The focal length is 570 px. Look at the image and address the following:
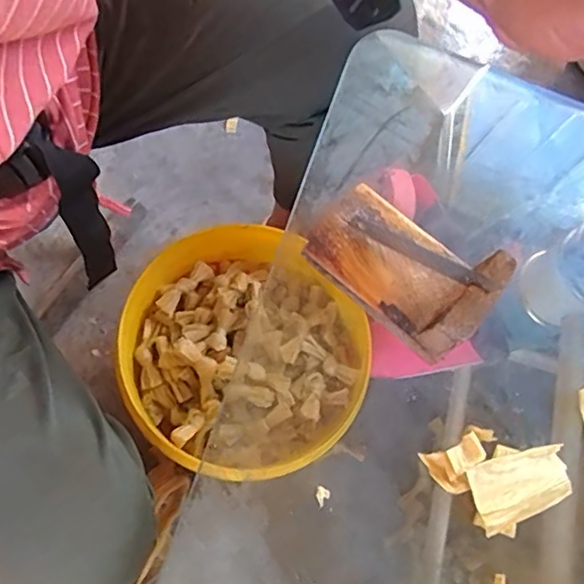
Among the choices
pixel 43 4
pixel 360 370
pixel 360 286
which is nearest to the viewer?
pixel 43 4

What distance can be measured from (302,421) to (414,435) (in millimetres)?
273

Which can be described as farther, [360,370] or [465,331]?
[360,370]

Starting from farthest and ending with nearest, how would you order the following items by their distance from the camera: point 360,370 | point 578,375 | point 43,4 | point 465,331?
point 360,370 > point 578,375 > point 465,331 > point 43,4

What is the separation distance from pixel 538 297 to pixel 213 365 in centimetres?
32.4

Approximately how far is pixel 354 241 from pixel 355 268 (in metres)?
0.017

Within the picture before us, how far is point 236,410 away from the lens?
58.5cm

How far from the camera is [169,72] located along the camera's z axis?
441mm

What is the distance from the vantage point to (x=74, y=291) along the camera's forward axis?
2.543 ft

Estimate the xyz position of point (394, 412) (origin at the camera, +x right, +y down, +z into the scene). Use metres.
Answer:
(0.149, 0.175, 0.821)

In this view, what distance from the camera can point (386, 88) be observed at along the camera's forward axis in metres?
0.414

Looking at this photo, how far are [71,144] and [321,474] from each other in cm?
62.4

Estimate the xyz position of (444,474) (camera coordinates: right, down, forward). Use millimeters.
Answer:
(87, 105, 326)

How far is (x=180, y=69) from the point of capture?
1.449 feet

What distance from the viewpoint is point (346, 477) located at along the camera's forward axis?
0.809 metres

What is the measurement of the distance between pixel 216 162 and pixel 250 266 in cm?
31.2

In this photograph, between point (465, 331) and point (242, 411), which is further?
point (242, 411)

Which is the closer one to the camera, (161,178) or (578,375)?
(578,375)

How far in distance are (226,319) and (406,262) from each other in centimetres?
29.3

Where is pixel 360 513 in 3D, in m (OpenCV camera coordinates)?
(0.095, 0.305, 0.781)

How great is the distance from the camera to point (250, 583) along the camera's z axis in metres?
0.297

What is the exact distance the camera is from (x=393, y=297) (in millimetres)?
344

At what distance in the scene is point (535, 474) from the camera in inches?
13.15
